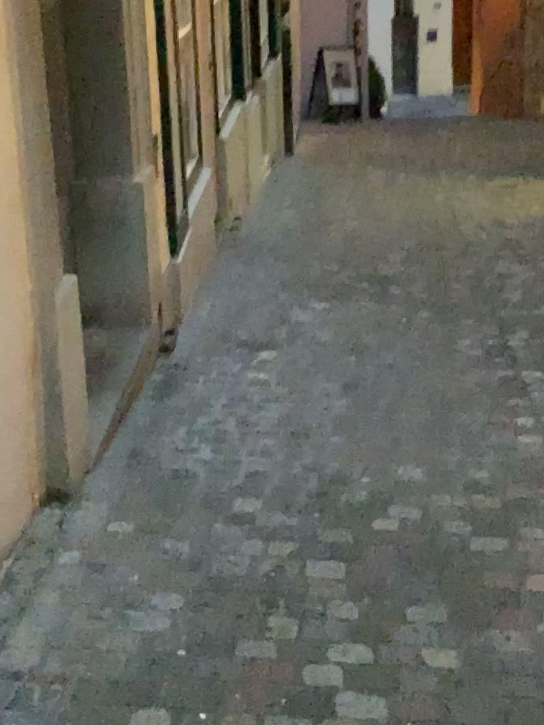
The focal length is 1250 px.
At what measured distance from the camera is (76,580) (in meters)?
2.97

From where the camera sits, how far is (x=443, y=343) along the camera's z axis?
16.3ft

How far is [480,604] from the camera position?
290cm

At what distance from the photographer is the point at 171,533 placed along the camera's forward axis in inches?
128

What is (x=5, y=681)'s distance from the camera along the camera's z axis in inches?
98.8

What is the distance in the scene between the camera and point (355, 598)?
2.91 metres

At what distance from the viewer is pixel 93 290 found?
433cm

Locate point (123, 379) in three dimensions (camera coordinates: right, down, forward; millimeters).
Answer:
(-516, 56, 4382)

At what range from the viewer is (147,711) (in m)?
2.42

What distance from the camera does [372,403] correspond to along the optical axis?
4272 millimetres
